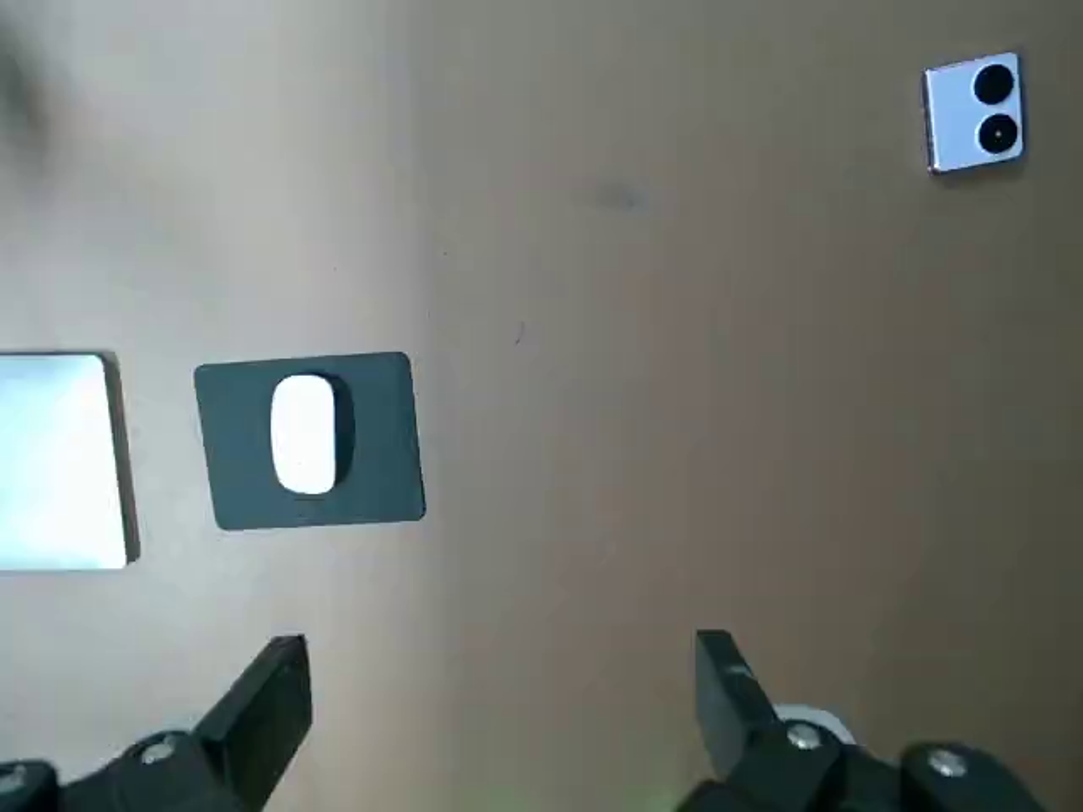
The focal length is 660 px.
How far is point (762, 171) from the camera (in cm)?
57.3
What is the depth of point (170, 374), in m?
0.621
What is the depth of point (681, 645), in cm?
64.6
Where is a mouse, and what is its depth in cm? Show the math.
Location: (302, 401)
Opposite edges: (303, 374), (303, 494)
Size in the image = 494 - 374 = 120 px
Physical size ~ 11.4 cm
Depth = focal length * physical size / size in the image = 660 * 11.4 / 120 = 62.7 cm
